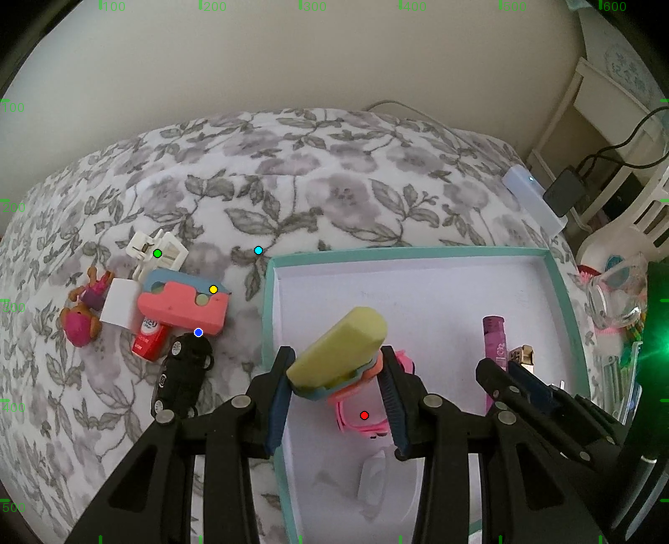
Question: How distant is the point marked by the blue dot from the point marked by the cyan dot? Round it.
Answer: 9cm

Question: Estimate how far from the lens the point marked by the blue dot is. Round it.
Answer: 17cm

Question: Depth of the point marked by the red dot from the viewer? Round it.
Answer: 17cm

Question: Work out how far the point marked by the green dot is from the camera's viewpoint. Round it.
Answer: 17cm

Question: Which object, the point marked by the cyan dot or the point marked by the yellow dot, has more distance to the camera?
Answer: The point marked by the cyan dot

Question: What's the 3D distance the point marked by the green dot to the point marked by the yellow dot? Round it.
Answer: 6cm

